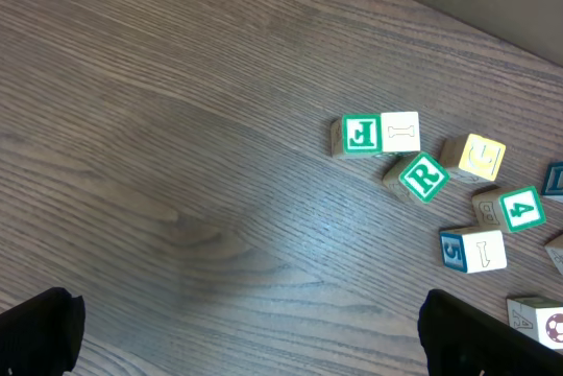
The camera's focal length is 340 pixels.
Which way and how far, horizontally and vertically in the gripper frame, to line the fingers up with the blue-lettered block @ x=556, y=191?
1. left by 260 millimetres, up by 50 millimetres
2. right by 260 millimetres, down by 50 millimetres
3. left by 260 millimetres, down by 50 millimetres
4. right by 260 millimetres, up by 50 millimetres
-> 2.
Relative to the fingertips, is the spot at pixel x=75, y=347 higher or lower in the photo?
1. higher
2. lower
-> 2.
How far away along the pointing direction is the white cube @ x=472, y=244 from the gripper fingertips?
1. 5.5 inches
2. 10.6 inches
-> 1.
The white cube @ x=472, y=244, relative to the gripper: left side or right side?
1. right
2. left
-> 1.
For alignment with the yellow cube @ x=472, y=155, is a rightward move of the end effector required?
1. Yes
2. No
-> 1.
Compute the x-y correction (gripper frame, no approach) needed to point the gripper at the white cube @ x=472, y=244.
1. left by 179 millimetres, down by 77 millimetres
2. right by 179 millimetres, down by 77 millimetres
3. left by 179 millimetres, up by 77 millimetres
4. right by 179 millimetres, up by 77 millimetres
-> 2.
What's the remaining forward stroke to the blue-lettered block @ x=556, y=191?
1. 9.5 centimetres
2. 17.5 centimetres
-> 2.
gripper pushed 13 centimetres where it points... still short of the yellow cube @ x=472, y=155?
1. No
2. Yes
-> 2.
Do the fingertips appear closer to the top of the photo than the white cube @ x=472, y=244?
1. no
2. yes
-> 1.
